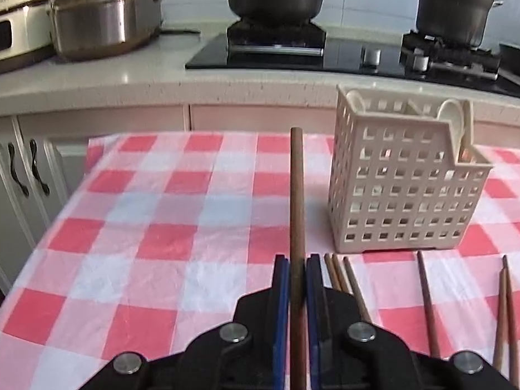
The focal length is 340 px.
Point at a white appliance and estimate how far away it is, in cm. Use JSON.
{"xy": [28, 40], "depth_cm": 63.6}
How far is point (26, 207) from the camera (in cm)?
62.0
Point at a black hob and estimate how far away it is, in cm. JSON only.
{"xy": [467, 78], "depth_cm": 70.4}
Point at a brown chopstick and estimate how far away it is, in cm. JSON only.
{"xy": [297, 171], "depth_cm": 16.6}
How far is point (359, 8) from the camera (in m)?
1.00
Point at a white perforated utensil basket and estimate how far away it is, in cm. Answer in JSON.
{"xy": [399, 186], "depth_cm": 29.6}
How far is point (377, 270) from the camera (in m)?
0.32
